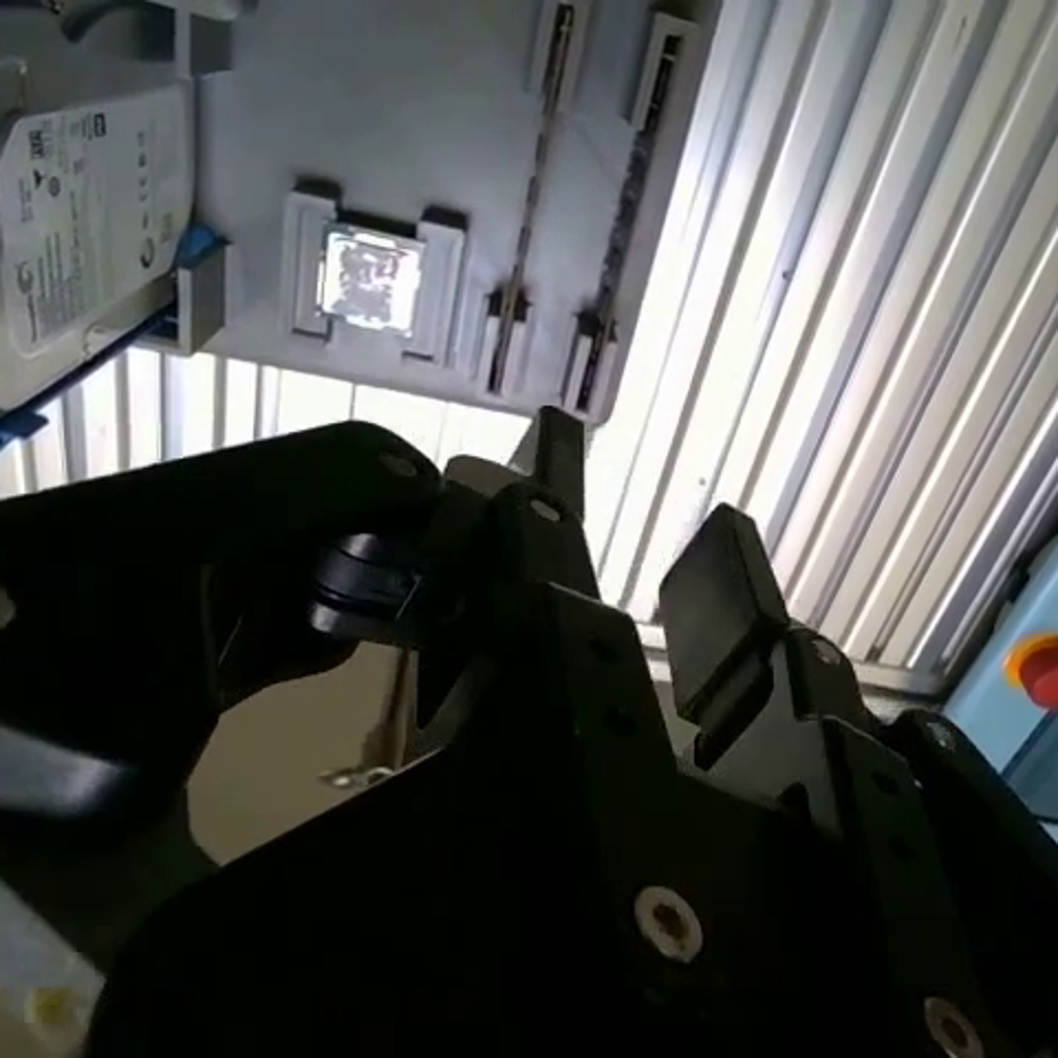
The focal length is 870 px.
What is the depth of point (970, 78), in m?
0.32
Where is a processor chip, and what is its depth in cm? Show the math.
Location: (369, 287)
Endpoints: (323, 271), (417, 288)
Size in pixels = sqrt((417 - 323)**2 + (288 - 271)**2) = 96 px
Real size ~ 3.5 cm
Depth = focal length * real size / size in pixels = 870 * 3.5 / 96 = 31.7 cm
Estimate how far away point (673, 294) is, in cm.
35.3
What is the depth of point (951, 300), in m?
0.36
